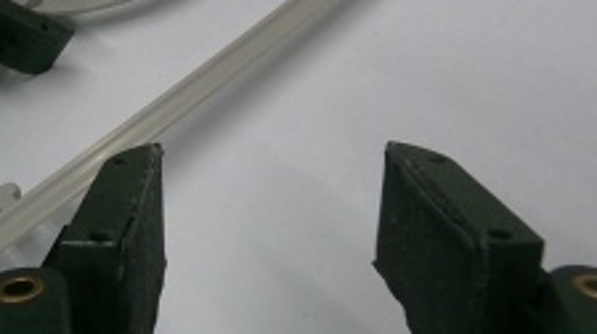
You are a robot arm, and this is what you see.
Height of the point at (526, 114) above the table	0 inches
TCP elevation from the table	2 inches
